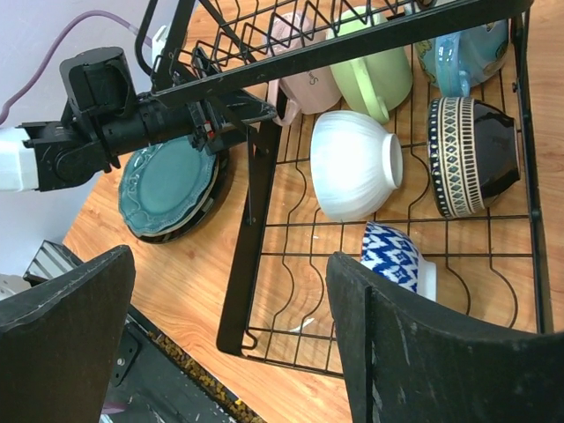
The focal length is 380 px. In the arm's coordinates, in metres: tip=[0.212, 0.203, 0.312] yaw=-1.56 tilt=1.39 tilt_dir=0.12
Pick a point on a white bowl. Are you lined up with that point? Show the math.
White bowl: at (355, 150)
Where the gripper would land, going straight down: (398, 346)
Error right in the image: about 0.016 m (measured in the arm's xy plane; from this camera angle, the point appears left of the landing spot)
Error up in the image: about 0.159 m
Image right, in the arm's axes = (cos(yaw), sin(yaw)) = (cos(-1.56), sin(-1.56)) = (0.011, -1.000)
Image up, in the arm's axes = (-sin(yaw), cos(yaw)) = (1.000, 0.011)
Move = error right * image right + error up * image up = 0.016 * (0.011, -1.000) + 0.159 * (1.000, 0.011) = (0.159, -0.014) m
Target = tip + move = (0.212, 0.203) + (0.159, -0.014) = (0.371, 0.189) m
Length of the move = sqrt(0.159^2 + (-0.014)^2) = 0.160 m
Lined up (within 0.02 m)? 0.160 >= 0.02, so no
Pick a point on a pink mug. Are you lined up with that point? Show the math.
Pink mug: at (308, 87)
Where the gripper would land, going straight down: (398, 346)
Error right in the image: about -0.031 m
Error up in the image: about 0.284 m
Image right, in the arm's axes = (cos(yaw), sin(yaw)) = (cos(-1.56), sin(-1.56)) = (0.011, -1.000)
Image up, in the arm's axes = (-sin(yaw), cos(yaw)) = (1.000, 0.011)
Move = error right * image right + error up * image up = -0.031 * (0.011, -1.000) + 0.284 * (1.000, 0.011) = (0.284, 0.034) m
Target = tip + move = (0.212, 0.203) + (0.284, 0.034) = (0.496, 0.237) m
Length of the move = sqrt(0.284^2 + 0.034^2) = 0.286 m
Lined up (within 0.02 m)? 0.286 >= 0.02, so no
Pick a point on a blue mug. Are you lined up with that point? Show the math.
Blue mug: at (461, 56)
Where the gripper would land, going straight down: (398, 346)
Error right in the image: about 0.123 m
Error up in the image: about 0.235 m
Image right, in the arm's axes = (cos(yaw), sin(yaw)) = (cos(-1.56), sin(-1.56)) = (0.011, -1.000)
Image up, in the arm's axes = (-sin(yaw), cos(yaw)) = (1.000, 0.011)
Move = error right * image right + error up * image up = 0.123 * (0.011, -1.000) + 0.235 * (1.000, 0.011) = (0.236, -0.120) m
Target = tip + move = (0.212, 0.203) + (0.236, -0.120) = (0.448, 0.083) m
Length of the move = sqrt(0.236^2 + (-0.120)^2) = 0.265 m
Lined up (within 0.02 m)? 0.265 >= 0.02, so no
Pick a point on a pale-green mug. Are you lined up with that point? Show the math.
Pale-green mug: at (373, 78)
Where the gripper would land, going straight down: (398, 346)
Error right in the image: about 0.043 m (measured in the arm's xy plane; from this camera angle, the point appears left of the landing spot)
Error up in the image: about 0.254 m
Image right, in the arm's axes = (cos(yaw), sin(yaw)) = (cos(-1.56), sin(-1.56)) = (0.011, -1.000)
Image up, in the arm's axes = (-sin(yaw), cos(yaw)) = (1.000, 0.011)
Move = error right * image right + error up * image up = 0.043 * (0.011, -1.000) + 0.254 * (1.000, 0.011) = (0.254, -0.040) m
Target = tip + move = (0.212, 0.203) + (0.254, -0.040) = (0.466, 0.163) m
Length of the move = sqrt(0.254^2 + (-0.040)^2) = 0.257 m
Lined up (within 0.02 m)? 0.257 >= 0.02, so no
